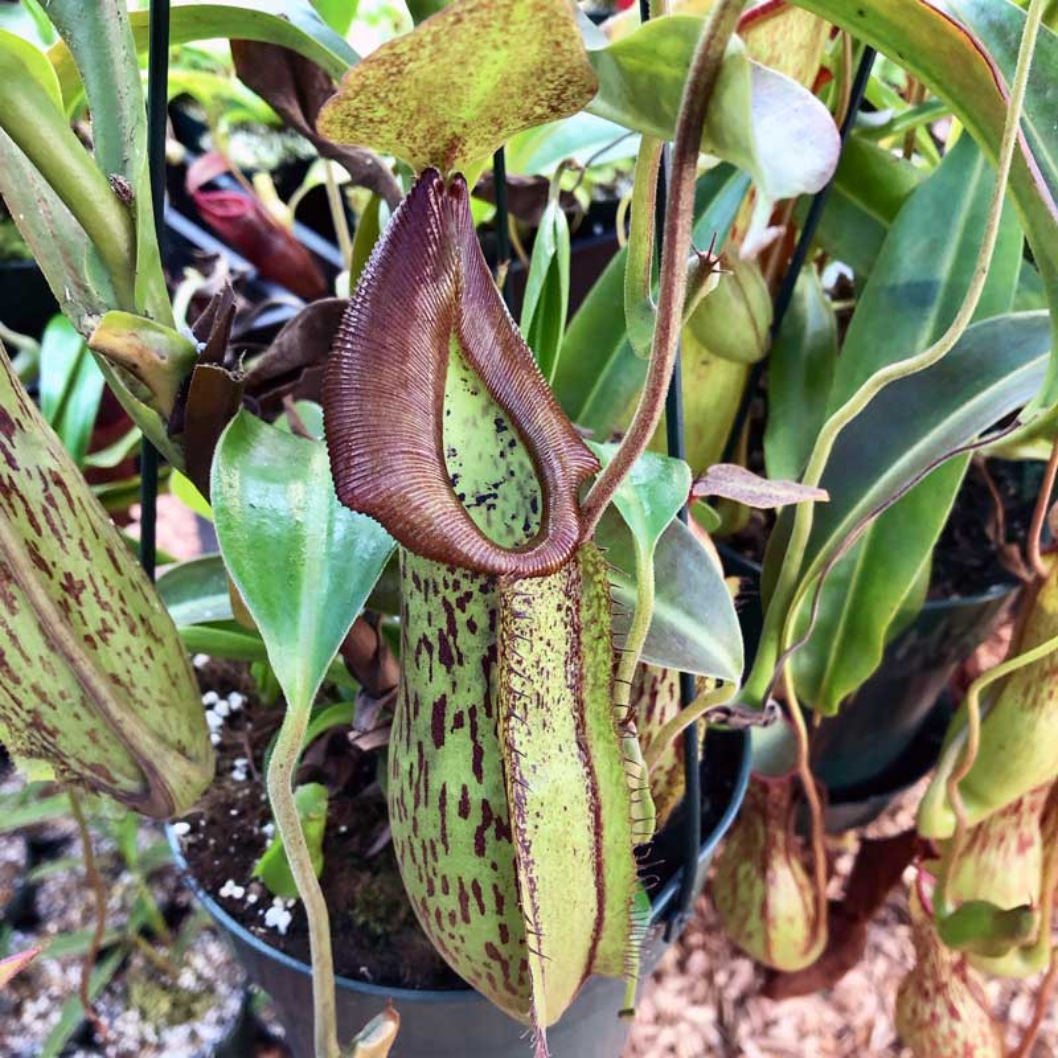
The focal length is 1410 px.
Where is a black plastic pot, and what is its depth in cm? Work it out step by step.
Position in the image: (889, 700)
Edge pixels: (828, 829), (1000, 583)
Apparent span = sqrt((1000 - 828)**2 + (829 - 583)**2) = 300 px
Physical span ~ 15.4 cm
Depth = focal length * physical span / apparent span = 1410 * 15.4 / 300 = 72.4 cm
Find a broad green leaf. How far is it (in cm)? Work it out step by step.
Position in the image: (885, 339)
Edge pixels: (829, 712), (964, 136)
Apparent span = sqrt((964 - 829)**2 + (712 - 136)**2) = 592 px
Physical span ~ 22.5 cm
Depth = focal length * physical span / apparent span = 1410 * 22.5 / 592 = 53.6 cm
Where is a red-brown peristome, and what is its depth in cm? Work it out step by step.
Position in the image: (410, 392)
Edge pixels: (398, 209), (486, 570)
Apparent span = sqrt((486 - 398)**2 + (570 - 209)**2) = 372 px
Physical span ~ 9.7 cm
Depth = focal length * physical span / apparent span = 1410 * 9.7 / 372 = 36.8 cm
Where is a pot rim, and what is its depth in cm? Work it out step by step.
Position in the image: (447, 993)
Edge pixels: (241, 942), (729, 827)
Apparent span = sqrt((729 - 241)**2 + (942 - 827)**2) = 501 px
Physical span ~ 17.2 cm
Depth = focal length * physical span / apparent span = 1410 * 17.2 / 501 = 48.4 cm
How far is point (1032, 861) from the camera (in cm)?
61.0
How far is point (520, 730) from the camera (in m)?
0.39
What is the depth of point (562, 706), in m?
0.39
